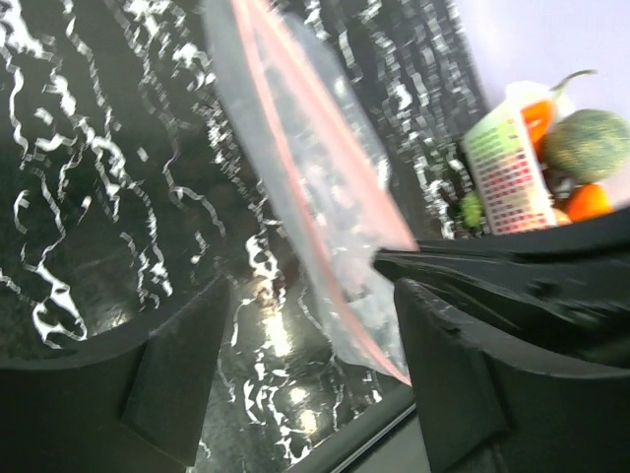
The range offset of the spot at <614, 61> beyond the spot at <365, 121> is 13.6 centimeters.
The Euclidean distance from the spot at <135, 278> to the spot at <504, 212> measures 51.8 centimeters.
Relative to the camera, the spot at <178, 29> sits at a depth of 35.7 centimeters.
